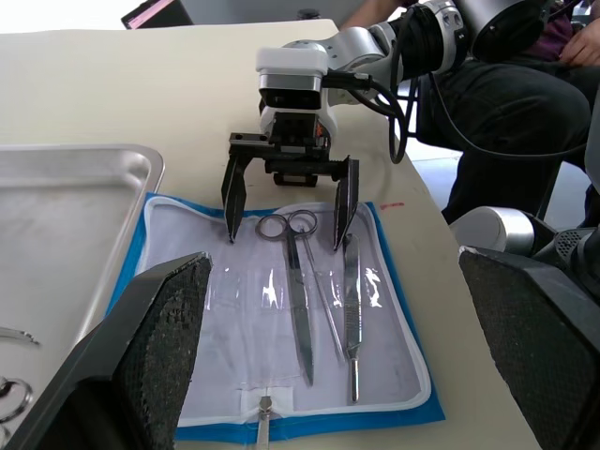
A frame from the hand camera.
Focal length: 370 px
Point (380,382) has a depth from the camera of 18.8 centimeters.
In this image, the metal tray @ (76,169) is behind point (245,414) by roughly 14.6 centimeters.
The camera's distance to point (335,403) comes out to 18.2 centimeters.
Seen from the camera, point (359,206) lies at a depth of 28.9 centimeters.
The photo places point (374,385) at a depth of 18.8 centimeters.
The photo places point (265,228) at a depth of 26.9 centimeters.
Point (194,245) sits 25.1 centimeters from the camera.
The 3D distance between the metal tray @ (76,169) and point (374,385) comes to 29.9 centimeters.
